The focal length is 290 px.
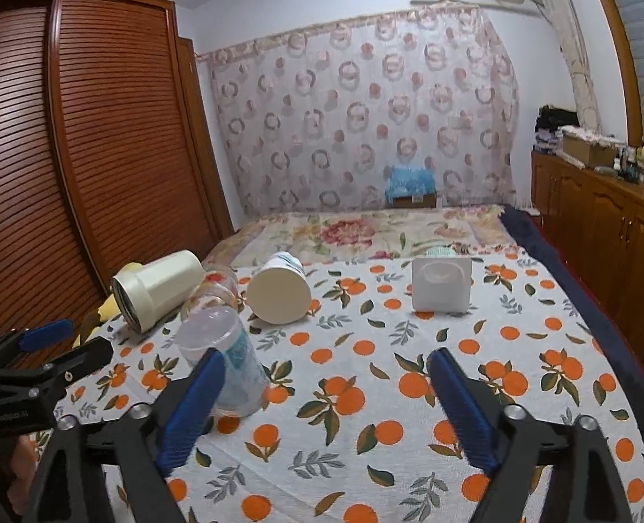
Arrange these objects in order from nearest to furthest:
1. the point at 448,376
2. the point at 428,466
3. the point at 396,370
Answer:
1. the point at 448,376
2. the point at 428,466
3. the point at 396,370

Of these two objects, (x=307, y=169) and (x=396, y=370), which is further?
(x=307, y=169)

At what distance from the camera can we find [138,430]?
0.189ft

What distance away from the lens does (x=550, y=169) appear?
1420 millimetres

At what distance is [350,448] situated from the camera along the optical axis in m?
0.173

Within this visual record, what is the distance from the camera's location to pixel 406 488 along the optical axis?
0.135m

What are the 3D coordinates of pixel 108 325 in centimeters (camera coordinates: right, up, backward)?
(-36.3, -10.3, -38.4)

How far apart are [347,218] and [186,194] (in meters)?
0.806

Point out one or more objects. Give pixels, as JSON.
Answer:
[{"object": "slatted wooden wardrobe", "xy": [71, 156]}]

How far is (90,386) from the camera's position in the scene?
0.837 feet

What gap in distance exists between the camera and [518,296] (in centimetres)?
27.9

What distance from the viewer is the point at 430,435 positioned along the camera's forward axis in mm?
168

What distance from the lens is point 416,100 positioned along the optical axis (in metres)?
1.742

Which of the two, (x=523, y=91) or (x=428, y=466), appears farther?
(x=523, y=91)

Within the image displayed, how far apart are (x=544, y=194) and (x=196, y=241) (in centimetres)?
223.4

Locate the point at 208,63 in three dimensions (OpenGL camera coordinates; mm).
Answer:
(-950, 1672, -1866)

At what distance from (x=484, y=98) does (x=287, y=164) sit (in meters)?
1.574

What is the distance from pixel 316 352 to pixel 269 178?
2165mm
